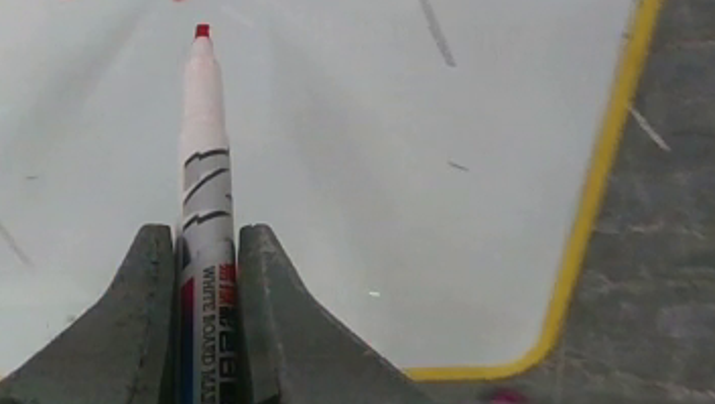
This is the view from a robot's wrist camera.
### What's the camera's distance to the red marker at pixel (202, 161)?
15.3 centimetres

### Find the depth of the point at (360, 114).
24.4 centimetres

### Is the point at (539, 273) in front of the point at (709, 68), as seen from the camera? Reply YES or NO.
YES

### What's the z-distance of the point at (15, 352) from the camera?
28.5 centimetres

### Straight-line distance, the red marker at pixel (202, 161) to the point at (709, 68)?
28.6 centimetres

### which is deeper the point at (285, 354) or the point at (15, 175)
the point at (15, 175)

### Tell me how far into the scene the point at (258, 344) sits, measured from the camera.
9.3 centimetres

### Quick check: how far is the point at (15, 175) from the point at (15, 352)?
7.5 centimetres

